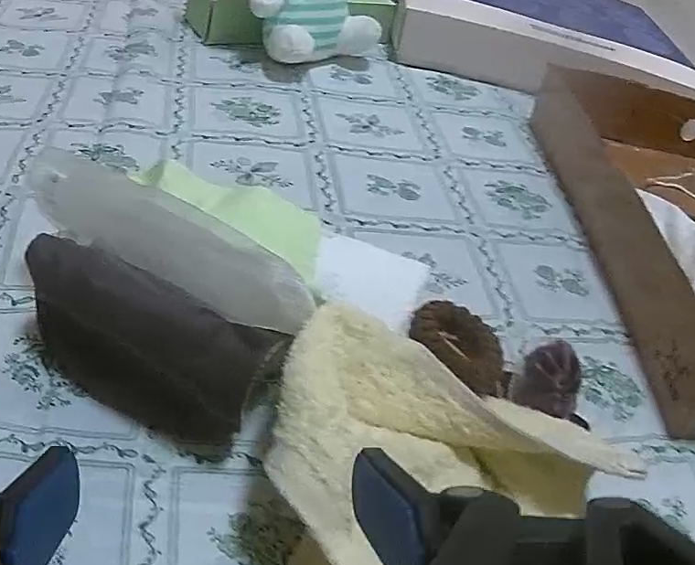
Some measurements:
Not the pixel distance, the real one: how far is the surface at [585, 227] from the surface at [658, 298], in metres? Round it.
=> 0.11 m
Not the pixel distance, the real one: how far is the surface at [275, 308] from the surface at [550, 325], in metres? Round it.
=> 0.20 m
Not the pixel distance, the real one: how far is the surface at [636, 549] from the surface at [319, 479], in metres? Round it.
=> 0.15 m
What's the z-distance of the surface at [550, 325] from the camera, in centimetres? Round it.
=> 40 cm
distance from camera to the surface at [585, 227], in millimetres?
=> 488 mm
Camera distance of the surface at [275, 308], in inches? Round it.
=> 11 in
